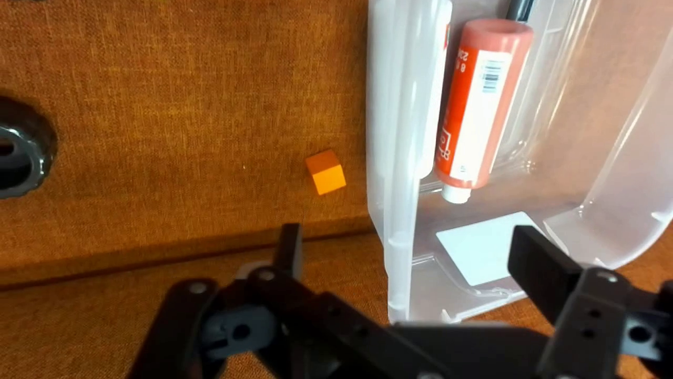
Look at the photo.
Q: What's the distance from my viewpoint to the small orange cube located at (327, 175)?
A: 0.346m.
Q: What's the distance from my viewpoint to the white card located at (483, 250)?
A: 0.373m.
Q: What's the distance from my viewpoint to the red-and-white bottle located at (481, 111)?
A: 0.302m.
Q: What's the distance from my viewpoint to the spot at pixel (31, 280)?
A: 0.321m.
Q: What's the distance from my viewpoint to the spot at pixel (84, 137)?
A: 0.271m.
Q: What's the distance from my viewpoint to the spot at pixel (320, 221)?
A: 0.395m.
